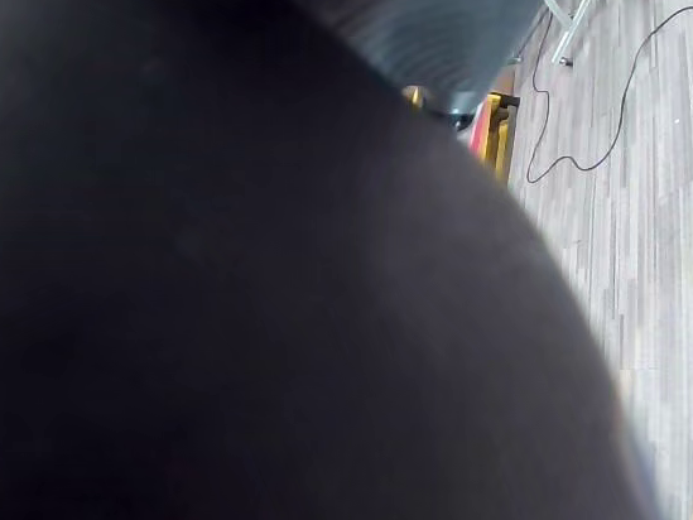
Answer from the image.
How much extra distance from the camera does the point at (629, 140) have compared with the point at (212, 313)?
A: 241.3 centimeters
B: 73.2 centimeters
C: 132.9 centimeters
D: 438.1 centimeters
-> C: 132.9 centimeters
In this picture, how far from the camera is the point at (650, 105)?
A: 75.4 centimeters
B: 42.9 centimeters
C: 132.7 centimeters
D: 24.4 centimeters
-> C: 132.7 centimeters
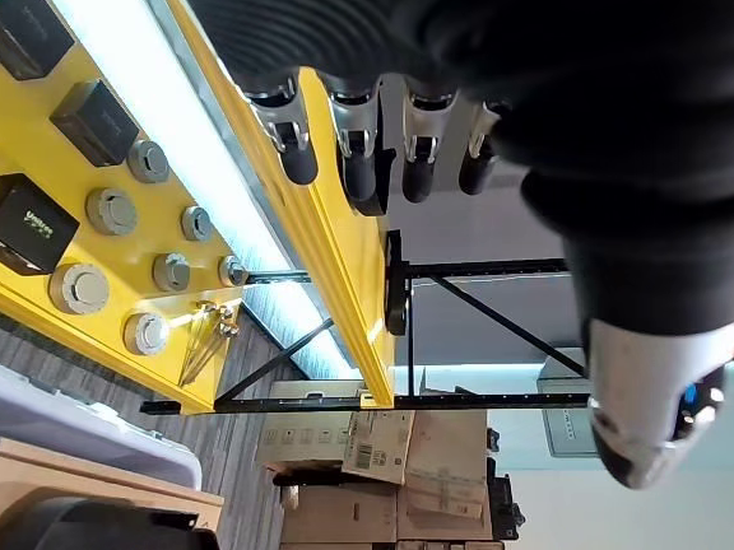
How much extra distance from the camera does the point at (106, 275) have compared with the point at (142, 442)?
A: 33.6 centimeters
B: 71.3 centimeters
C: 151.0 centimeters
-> A: 33.6 centimeters
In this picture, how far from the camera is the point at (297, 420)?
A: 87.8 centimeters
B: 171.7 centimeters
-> B: 171.7 centimeters
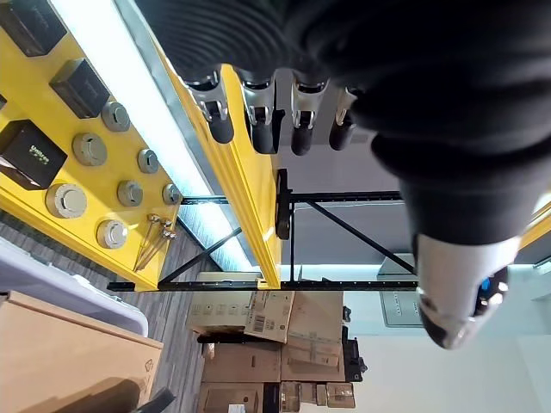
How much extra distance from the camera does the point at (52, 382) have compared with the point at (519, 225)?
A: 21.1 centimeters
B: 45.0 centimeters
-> A: 21.1 centimeters
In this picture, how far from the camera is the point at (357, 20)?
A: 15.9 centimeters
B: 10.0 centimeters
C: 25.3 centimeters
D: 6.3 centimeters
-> D: 6.3 centimeters
